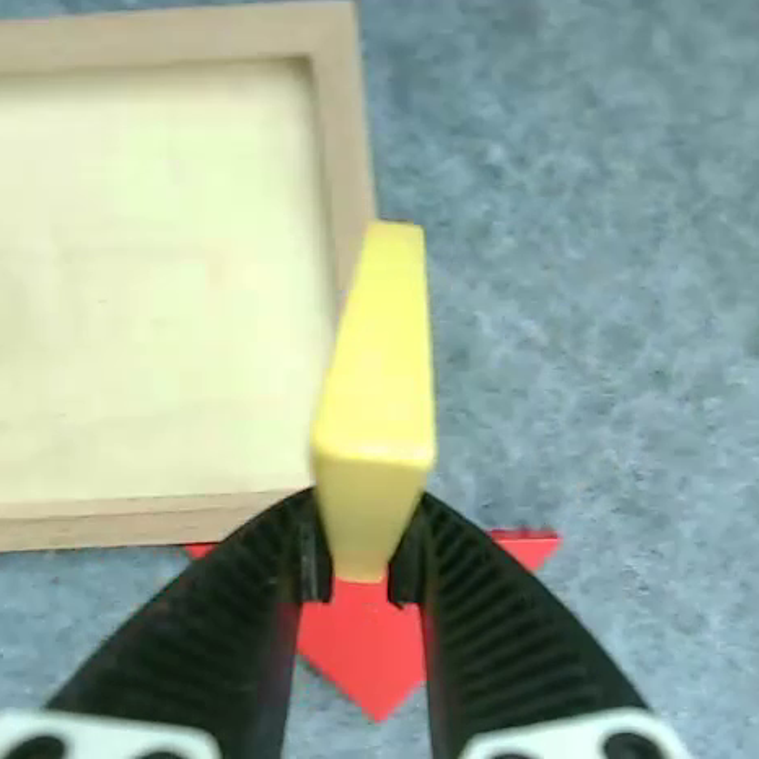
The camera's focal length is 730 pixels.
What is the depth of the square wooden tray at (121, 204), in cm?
17.0
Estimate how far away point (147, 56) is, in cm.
15.6
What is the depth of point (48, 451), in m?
0.184
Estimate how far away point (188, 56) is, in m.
0.156
